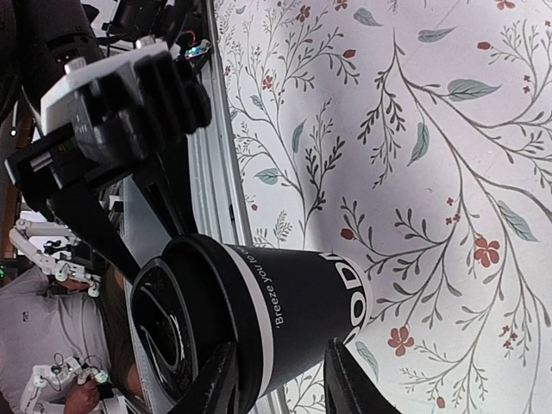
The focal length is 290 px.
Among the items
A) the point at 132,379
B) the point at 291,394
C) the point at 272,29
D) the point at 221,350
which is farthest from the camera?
the point at 132,379

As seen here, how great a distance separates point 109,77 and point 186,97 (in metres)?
0.02

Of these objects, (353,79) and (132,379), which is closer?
(353,79)

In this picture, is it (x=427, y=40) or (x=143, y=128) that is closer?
(x=143, y=128)

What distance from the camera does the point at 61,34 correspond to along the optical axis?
111 millimetres

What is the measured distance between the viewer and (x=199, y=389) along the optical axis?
0.210 feet

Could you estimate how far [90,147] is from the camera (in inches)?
2.68

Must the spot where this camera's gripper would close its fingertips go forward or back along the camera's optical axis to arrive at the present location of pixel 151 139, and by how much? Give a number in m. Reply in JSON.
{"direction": "back", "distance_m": 0.029}

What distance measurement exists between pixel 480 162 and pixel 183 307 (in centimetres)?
15.4

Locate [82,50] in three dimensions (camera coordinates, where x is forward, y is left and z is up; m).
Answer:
(0.121, 0.107, 0.085)

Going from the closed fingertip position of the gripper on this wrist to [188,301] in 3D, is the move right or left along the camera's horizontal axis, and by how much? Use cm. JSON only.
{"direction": "left", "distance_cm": 3.2}

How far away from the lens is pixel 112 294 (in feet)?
2.73

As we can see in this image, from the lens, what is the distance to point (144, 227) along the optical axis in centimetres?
53.4

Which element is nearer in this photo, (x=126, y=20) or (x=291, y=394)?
(x=291, y=394)

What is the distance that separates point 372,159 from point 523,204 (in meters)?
0.10

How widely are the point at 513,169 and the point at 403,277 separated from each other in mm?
87

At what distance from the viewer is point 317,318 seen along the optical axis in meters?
0.12

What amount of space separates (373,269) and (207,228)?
21.2 centimetres

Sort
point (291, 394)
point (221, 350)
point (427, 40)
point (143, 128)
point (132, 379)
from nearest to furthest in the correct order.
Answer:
1. point (143, 128)
2. point (221, 350)
3. point (427, 40)
4. point (291, 394)
5. point (132, 379)

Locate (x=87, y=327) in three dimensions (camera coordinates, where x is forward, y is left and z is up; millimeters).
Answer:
(854, 692, -445)

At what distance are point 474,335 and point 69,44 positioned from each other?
0.27 meters

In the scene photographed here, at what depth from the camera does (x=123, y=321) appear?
2.588ft

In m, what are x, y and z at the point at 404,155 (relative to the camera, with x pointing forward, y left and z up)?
(0.163, -0.076, 0.030)

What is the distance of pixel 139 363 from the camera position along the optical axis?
22.89 inches

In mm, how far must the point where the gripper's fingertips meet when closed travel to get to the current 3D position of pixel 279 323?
15

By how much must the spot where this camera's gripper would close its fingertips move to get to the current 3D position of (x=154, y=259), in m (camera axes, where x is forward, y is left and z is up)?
(0.024, 0.054, 0.029)

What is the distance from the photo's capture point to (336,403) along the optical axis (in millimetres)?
74
